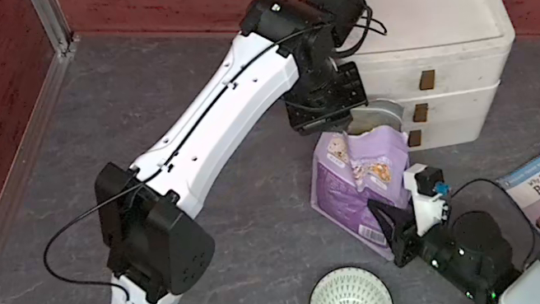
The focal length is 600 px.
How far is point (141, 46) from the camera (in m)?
1.218
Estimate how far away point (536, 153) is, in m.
1.050
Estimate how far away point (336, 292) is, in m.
0.872
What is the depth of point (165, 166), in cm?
53.0
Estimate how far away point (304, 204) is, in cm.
98.8
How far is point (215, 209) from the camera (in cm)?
98.1
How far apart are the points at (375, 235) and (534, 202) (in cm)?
28.8
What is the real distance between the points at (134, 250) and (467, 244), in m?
0.389
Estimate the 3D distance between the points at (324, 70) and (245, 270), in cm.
39.9
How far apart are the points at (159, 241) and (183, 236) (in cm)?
2.2
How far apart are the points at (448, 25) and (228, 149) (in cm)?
47.9
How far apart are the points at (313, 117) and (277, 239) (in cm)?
29.8
